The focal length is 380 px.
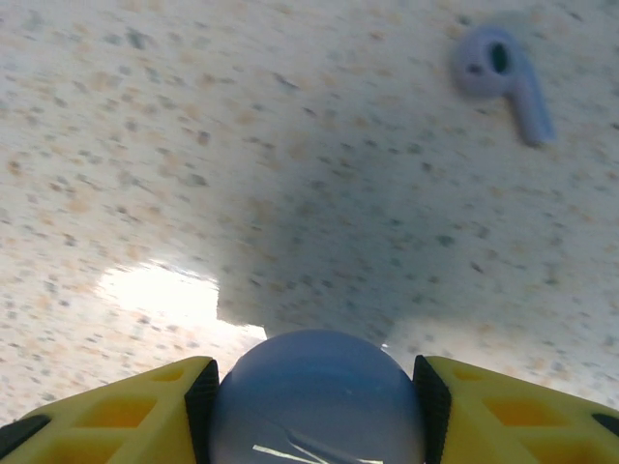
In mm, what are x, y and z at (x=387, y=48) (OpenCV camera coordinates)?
(19, -46, 92)

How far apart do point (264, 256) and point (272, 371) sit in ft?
0.132

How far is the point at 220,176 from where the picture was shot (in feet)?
0.341

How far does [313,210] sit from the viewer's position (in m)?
0.105

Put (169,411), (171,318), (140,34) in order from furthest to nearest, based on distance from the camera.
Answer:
(171,318) > (140,34) > (169,411)

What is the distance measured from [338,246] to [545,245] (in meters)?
0.056

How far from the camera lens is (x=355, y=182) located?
4.00 inches

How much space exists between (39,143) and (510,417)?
0.133 meters

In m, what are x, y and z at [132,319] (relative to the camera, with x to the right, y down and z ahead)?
(-0.056, 0.026, 0.118)

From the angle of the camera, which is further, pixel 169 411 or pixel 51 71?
pixel 51 71

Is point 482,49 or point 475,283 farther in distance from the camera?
point 475,283

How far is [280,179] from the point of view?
0.103m

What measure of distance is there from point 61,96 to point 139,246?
46mm

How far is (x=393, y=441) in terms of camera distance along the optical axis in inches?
2.87

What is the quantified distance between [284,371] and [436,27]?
8.6 cm

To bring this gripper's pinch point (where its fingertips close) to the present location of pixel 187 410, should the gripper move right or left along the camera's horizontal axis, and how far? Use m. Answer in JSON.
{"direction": "left", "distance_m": 0.025}

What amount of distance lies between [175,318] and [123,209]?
36 millimetres

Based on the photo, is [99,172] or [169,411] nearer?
[169,411]

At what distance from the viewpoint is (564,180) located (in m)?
0.097

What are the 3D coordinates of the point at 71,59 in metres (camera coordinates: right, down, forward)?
(-0.063, -0.047, 0.099)

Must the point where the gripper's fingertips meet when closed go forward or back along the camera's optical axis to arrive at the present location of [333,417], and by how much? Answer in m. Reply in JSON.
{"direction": "back", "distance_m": 0.021}

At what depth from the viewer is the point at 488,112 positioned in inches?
3.72

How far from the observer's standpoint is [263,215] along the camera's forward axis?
10.6cm

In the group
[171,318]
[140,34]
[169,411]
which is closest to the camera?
[169,411]

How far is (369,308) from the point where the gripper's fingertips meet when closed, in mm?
27

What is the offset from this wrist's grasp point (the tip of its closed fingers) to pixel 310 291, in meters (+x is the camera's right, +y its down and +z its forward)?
(-0.001, -0.018, 0.018)

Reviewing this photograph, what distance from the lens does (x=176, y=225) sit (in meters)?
0.109
